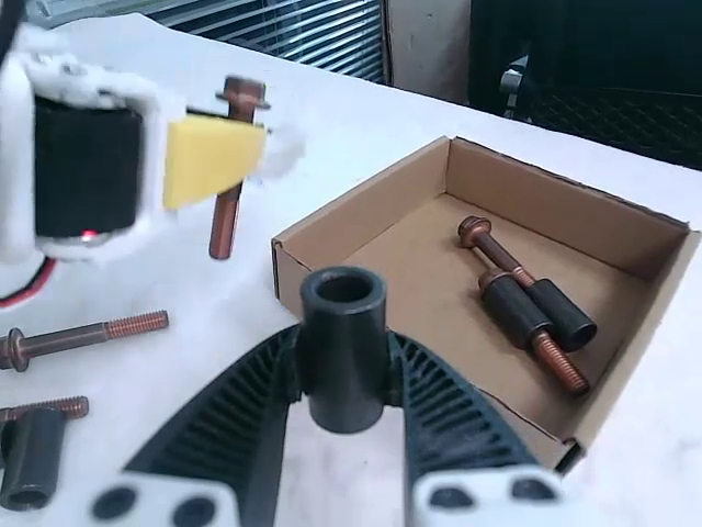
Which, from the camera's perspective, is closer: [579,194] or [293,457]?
[293,457]

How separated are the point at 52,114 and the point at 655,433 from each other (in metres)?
0.248

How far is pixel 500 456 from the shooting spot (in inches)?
3.37

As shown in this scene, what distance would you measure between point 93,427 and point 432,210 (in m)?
0.227

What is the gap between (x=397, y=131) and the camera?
422mm

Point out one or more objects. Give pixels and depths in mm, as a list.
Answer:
- loose bolt (81,334): 234 mm
- black sleeve (342,340): 112 mm

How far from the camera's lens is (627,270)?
0.283 meters

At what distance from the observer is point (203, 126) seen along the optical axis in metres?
0.144

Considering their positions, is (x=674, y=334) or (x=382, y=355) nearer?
(x=382, y=355)

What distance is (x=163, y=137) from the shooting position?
12.8 cm

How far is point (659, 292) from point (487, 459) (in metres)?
0.179

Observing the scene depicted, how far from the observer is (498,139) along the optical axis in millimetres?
416

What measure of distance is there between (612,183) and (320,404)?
12.95 inches

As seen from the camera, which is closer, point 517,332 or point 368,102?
point 517,332

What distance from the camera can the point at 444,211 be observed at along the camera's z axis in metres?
0.329

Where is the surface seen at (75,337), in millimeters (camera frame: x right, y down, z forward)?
(-133, 35, 233)

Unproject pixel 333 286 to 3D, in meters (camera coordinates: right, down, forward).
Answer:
(-0.006, 0.005, 0.123)

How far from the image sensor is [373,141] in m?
0.407
